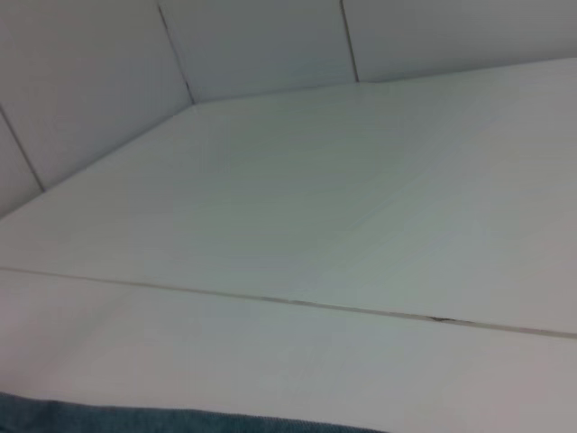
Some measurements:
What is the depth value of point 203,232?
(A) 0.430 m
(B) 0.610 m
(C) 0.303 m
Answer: B
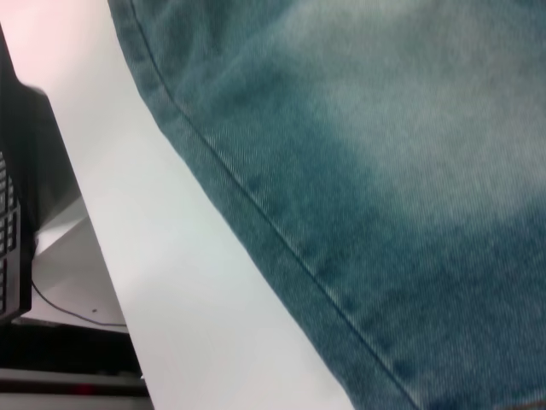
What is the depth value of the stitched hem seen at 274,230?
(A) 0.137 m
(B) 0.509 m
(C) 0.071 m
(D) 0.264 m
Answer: D
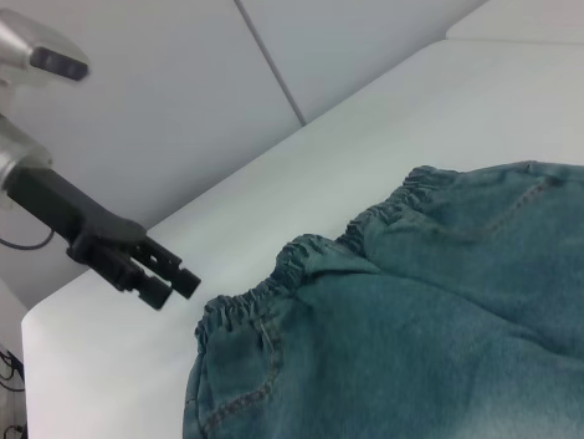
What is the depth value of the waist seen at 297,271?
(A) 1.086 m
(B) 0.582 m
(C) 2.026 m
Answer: B
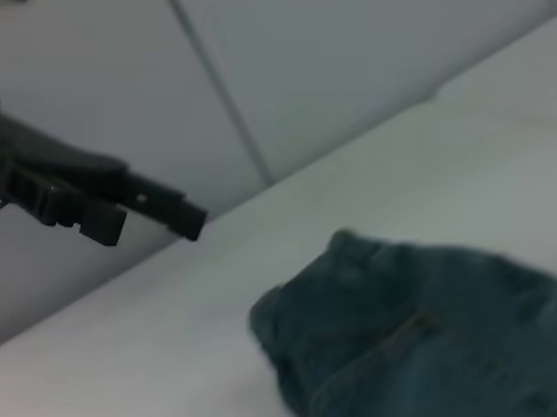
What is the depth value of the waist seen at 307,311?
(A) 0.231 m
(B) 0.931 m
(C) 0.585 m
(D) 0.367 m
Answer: C
